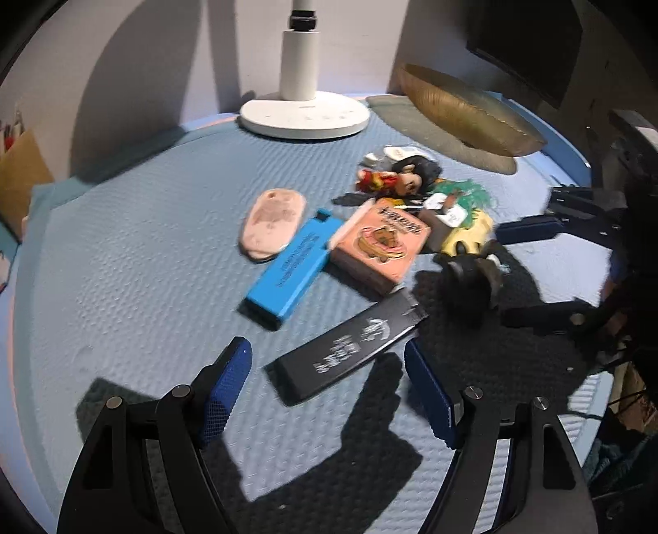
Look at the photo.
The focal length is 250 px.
shallower of the flat black box at (x=350, y=349) and the pink oval case at (x=271, y=224): flat black box
the blue box at (x=296, y=265) distance from viewpoint (meters): 0.134
the blue box at (x=296, y=265) measured width (meters): 0.024
the ribbed golden bowl at (x=464, y=110) vs the orange box at (x=380, y=242) nearer: orange box
